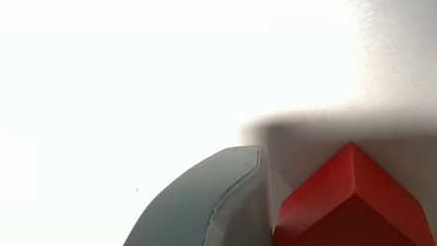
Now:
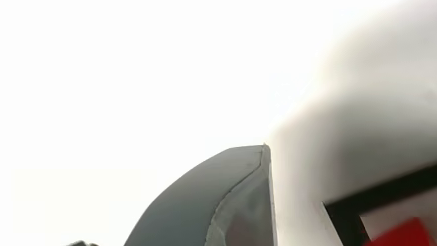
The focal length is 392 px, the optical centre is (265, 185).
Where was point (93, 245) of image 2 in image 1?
out of view
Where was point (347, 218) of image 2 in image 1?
out of view
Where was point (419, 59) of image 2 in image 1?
out of view
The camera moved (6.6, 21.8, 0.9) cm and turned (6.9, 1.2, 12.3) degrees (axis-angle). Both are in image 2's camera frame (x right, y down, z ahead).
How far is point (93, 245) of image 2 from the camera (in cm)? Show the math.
Same point in image 1: out of view, so can't triangulate
Depth by eye ≈ 28.5 cm
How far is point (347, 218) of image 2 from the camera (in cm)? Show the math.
Same point in image 1: out of view, so can't triangulate
Depth by eye ≈ 25.3 cm
